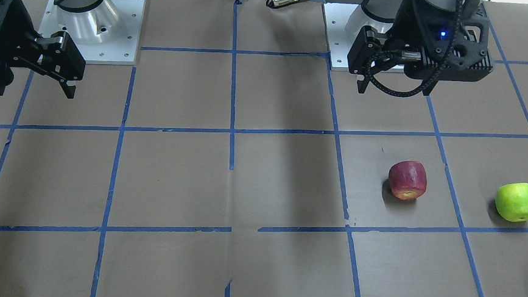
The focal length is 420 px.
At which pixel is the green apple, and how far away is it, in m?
(514, 202), 0.840 m
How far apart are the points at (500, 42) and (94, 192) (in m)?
1.101
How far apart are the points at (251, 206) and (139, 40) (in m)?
0.544
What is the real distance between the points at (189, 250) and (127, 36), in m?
0.596
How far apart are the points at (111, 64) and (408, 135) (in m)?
0.737
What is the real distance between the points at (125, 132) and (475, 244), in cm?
78.3
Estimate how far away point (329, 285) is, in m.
0.806
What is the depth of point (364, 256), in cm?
83.5
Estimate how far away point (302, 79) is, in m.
1.053
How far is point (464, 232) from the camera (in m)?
0.870
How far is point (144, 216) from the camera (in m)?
0.860
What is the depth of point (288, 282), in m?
0.806
